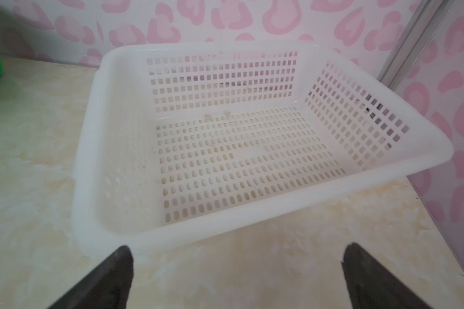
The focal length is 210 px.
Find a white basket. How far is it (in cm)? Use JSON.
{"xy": [229, 134], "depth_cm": 33.7}
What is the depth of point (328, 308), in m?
0.20
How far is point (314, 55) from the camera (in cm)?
37.3
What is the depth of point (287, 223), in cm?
25.4
